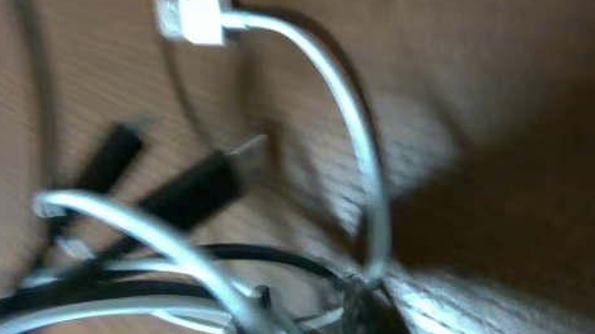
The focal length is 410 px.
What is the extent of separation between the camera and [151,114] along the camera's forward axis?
149mm

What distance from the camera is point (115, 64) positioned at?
156 mm

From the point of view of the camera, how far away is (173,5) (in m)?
0.13

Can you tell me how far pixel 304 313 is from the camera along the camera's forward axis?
0.13 metres

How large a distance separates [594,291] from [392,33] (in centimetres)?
7.2

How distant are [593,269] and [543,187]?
0.78 inches

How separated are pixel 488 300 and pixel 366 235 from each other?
0.03 metres

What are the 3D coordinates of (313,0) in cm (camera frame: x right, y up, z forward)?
(0.4, 4.4, 11.0)

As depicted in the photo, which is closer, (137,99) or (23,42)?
(137,99)

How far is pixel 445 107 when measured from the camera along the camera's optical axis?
0.317ft

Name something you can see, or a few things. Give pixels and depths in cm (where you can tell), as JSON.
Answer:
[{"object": "white cable", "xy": [214, 274]}, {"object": "white plug", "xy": [193, 15], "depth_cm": 12.5}]

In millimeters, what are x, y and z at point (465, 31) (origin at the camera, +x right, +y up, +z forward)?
(37, 30, 92)

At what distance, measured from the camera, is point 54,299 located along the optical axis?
0.09 meters

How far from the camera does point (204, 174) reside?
0.11 metres

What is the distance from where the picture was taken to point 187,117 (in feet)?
0.46

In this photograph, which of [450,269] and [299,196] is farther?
[299,196]

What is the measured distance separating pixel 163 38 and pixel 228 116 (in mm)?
38

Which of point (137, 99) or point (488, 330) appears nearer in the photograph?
point (488, 330)
